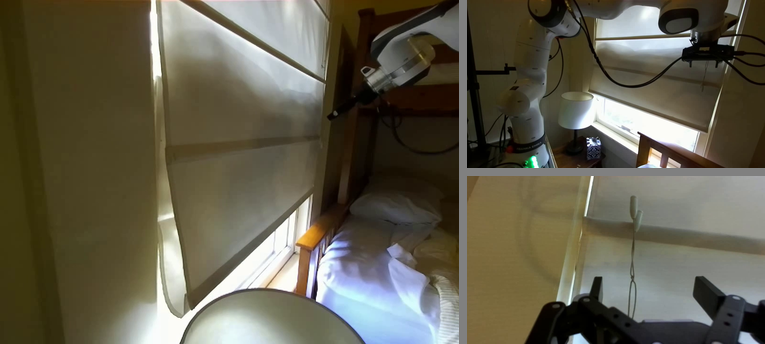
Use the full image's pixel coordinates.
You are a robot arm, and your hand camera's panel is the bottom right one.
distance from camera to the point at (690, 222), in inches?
9.3 in

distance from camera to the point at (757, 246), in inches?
8.7 in

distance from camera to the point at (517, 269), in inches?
8.3 in

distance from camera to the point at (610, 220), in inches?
8.9 in

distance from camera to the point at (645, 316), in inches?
7.7 in

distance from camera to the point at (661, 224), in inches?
9.2 in

